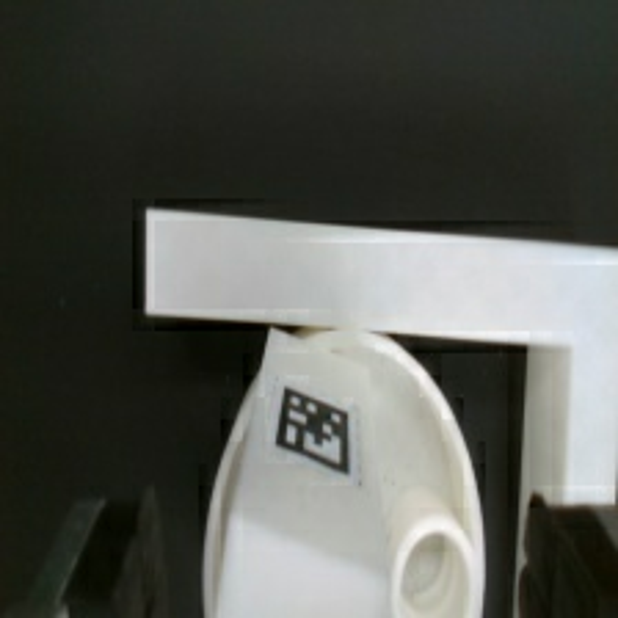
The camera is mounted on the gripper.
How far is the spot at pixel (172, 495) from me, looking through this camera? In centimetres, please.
18.3 cm.

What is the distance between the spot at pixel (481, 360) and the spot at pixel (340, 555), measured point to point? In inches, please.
4.7 in or so.

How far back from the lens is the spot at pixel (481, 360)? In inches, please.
Somewhere near 7.4 in.

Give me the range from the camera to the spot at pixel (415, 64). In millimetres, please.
The depth is 182 mm.

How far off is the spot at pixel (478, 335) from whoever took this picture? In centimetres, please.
I'd say 15.7 cm.

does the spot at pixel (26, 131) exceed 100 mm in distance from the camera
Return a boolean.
true

